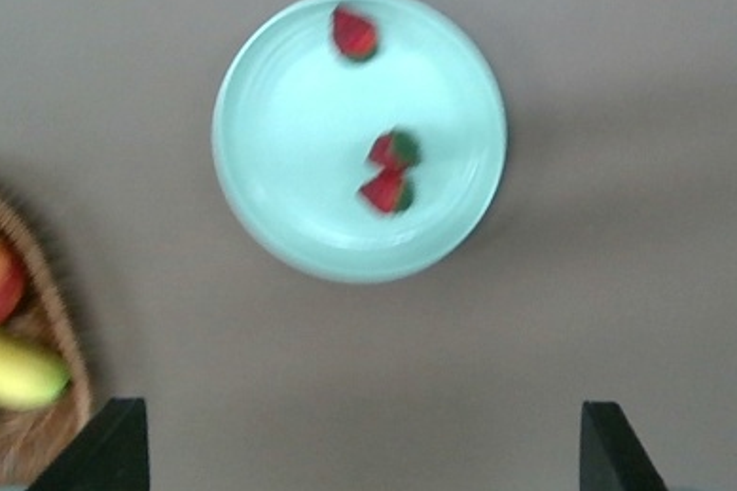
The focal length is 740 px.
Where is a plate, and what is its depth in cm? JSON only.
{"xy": [300, 112], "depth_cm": 51.4}
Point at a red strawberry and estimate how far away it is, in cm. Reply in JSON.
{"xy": [355, 35], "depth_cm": 48.5}
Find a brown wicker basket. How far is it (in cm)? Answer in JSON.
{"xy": [17, 444], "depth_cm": 58.1}
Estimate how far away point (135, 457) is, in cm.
14.4
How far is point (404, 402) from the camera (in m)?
0.56
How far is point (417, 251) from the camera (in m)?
0.52
